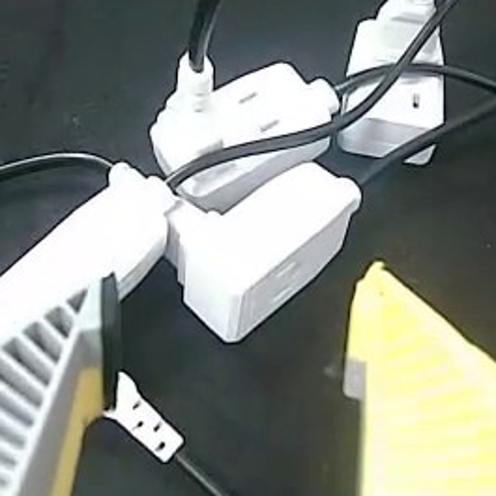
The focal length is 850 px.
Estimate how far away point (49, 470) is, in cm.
9.4
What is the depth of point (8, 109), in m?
0.273
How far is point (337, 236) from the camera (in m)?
0.236
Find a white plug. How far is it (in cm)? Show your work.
Location: (242, 261)
Edge pixels: (184, 293), (329, 172)
Apparent size = sqrt((329 - 184)**2 + (293 - 172)**2) = 189 px
Physical size ~ 5.1 cm
Distance = focal length * physical size / apparent size = 850 * 5.1 / 189 = 22.9 cm
